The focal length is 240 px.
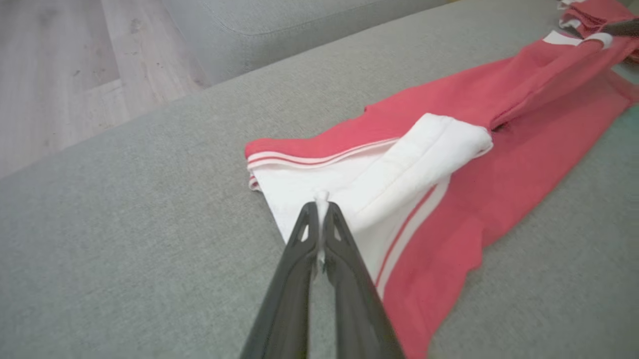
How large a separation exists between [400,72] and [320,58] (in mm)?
103

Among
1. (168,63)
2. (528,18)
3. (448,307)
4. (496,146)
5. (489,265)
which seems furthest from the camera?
(168,63)

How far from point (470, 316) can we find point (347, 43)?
0.345 metres

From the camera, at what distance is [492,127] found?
19.1 centimetres

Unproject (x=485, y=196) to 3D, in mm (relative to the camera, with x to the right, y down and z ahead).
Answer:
(125, 5, 180)

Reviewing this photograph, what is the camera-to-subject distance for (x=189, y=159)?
0.723 ft

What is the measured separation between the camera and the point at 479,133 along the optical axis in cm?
13.9

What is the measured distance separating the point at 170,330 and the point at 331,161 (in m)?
0.155

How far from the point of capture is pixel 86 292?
0.162m

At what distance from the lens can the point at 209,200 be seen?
196 mm

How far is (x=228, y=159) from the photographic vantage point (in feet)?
0.715

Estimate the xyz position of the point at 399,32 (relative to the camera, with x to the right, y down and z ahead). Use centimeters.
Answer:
(11.4, -22.6, 34.3)

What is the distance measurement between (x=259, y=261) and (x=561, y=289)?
0.719 feet

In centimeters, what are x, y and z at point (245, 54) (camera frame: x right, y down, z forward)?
(-12.9, -23.8, 42.4)

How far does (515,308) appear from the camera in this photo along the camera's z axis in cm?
16.1

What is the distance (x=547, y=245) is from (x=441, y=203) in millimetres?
96

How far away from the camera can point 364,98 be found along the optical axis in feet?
0.838

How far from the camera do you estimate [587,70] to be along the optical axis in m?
0.213

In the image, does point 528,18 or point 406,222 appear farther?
point 528,18

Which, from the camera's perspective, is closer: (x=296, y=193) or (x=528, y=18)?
(x=296, y=193)

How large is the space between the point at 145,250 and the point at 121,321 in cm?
4.8

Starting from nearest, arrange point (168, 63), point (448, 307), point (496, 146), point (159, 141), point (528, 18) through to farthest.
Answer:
point (448, 307)
point (496, 146)
point (159, 141)
point (528, 18)
point (168, 63)

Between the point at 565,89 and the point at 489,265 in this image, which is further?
the point at 565,89
